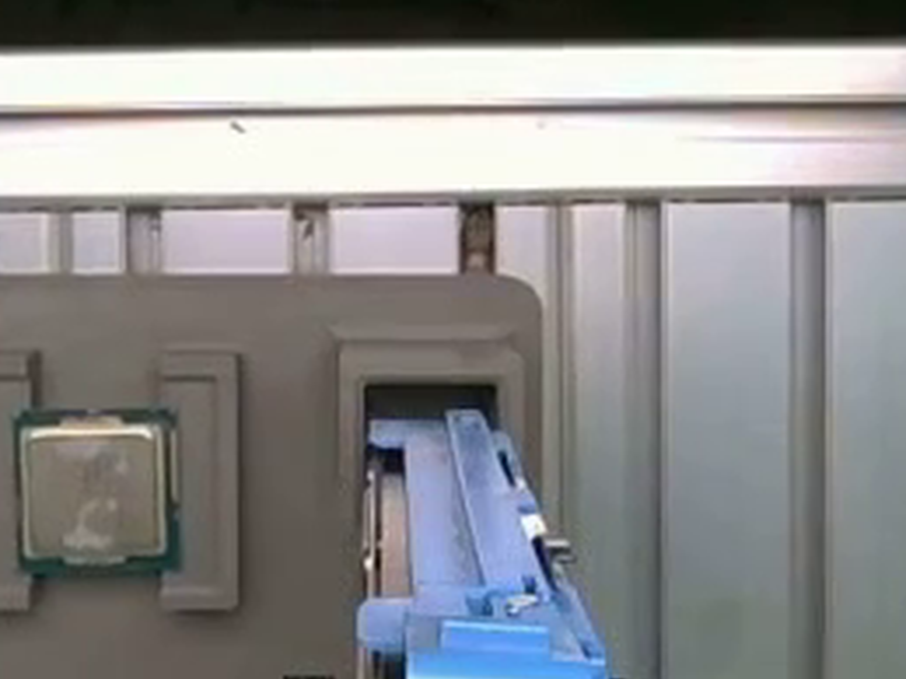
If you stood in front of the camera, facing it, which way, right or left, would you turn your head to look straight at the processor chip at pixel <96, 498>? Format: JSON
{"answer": "right"}
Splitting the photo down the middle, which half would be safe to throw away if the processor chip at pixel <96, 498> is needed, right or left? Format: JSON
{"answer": "right"}
